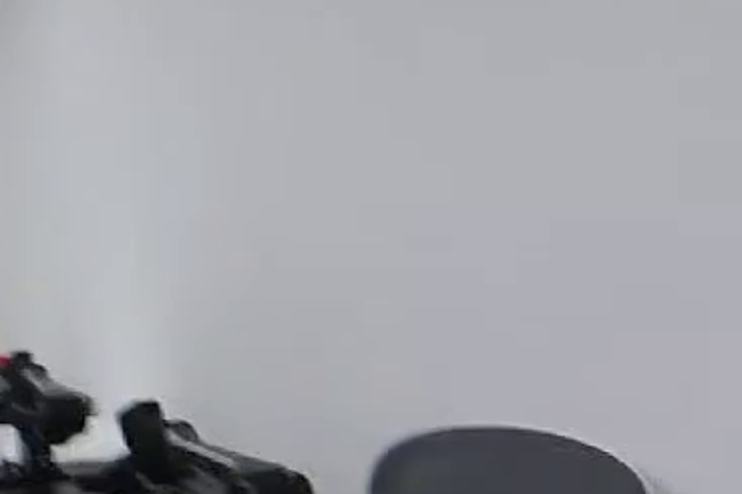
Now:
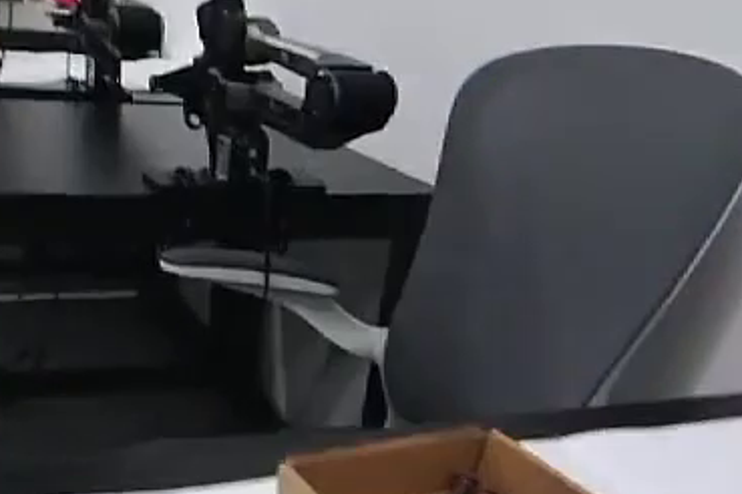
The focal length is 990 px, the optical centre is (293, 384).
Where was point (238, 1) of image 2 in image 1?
[154, 406]
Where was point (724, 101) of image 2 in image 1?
[615, 488]
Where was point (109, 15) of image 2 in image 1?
[36, 406]
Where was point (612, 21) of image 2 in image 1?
[501, 405]
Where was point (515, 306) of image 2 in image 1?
out of view
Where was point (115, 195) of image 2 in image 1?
out of view
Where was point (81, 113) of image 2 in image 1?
out of view
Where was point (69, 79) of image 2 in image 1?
[3, 462]
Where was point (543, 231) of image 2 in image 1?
out of view
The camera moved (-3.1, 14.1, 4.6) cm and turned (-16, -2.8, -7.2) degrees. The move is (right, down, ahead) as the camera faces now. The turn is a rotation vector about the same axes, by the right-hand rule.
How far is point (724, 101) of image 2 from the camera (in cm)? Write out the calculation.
Same point in image 1: (615, 488)
Lens distortion: small
With the camera's turn undone = (615, 488) rotated by (16, 2.8, 7.2) degrees = (673, 253)
Parallax in y = 253 - 101 = 152 px
Pixels from centre = 253 - 384 = -131 px
Depth = (focal length * move down - pixels from centre * move ahead) / parallax = (990 * 14.1 - (-131) * 4.6) / 152 = (13959 - (-602.6)) / 152 = 14561.6 / 152 = 95.8 cm
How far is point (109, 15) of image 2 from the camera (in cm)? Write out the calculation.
Same point in image 1: (36, 406)
Lens distortion: small
With the camera's turn undone = (36, 406) rotated by (16, 2.8, 7.2) degrees = (96, 95)
Parallax in y = 95 - 15 = 80 px
Pixels from centre = 95 - 384 = -289 px
Depth = (focal length * move down - pixels from centre * move ahead) / parallax = (990 * 14.1 - (-289) * 4.6) / 80 = (13959 - (-1329.4)) / 80 = 15288.4 / 80 = 191.1 cm
